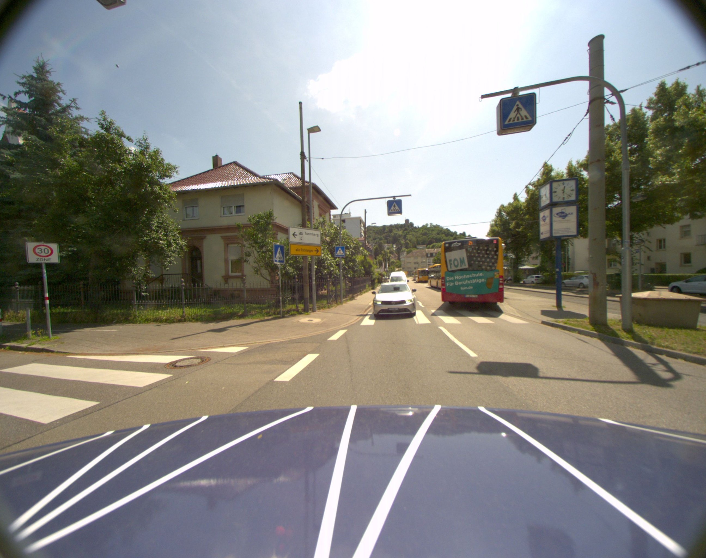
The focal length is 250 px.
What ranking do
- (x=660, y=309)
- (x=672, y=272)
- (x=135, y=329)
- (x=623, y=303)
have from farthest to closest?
(x=672, y=272) > (x=135, y=329) > (x=660, y=309) > (x=623, y=303)

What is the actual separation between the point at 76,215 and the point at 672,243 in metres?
49.9

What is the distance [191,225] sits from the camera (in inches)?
632

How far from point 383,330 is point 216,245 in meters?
13.0

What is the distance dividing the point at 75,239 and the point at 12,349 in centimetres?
433

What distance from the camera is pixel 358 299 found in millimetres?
19116

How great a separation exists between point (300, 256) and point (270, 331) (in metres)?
3.66

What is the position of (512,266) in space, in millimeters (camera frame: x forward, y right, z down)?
(41427, 26476, -2489)

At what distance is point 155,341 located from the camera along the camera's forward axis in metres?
7.47

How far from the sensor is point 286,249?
40.6 ft

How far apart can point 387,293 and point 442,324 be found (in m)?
4.34

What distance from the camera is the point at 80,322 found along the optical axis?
397 inches

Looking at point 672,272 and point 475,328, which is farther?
point 672,272

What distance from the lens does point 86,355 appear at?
645cm

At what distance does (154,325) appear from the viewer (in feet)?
31.4

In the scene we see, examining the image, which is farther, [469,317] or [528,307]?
[528,307]

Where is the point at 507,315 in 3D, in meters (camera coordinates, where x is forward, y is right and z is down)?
(10.11, 6.24, 1.38)

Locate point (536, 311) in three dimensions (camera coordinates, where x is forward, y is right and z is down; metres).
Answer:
(10.67, 7.85, 1.27)

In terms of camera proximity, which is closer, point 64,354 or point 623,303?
point 623,303

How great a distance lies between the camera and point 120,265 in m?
11.4

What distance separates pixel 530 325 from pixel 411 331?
3914 millimetres

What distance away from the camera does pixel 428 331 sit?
780 centimetres

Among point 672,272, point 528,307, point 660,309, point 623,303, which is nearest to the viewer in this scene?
point 623,303
